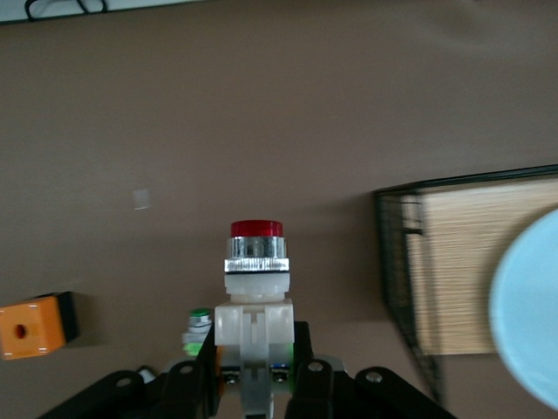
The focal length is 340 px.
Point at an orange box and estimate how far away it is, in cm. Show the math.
Location: (34, 324)
Edges: (32, 298), (43, 355)
Size in pixels = √((43 - 32)² + (355 - 298)²) = 58 px
True size ≈ 8.2 cm
Depth = focal length × true size / size in pixels = 340 × 8.2 / 58 = 48.1 cm
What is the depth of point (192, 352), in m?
0.484
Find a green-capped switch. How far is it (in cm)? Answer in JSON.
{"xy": [196, 330], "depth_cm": 48.4}
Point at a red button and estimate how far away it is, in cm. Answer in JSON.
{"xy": [256, 263], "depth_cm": 13.9}
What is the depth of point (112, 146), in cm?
51.6
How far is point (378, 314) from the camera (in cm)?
46.6
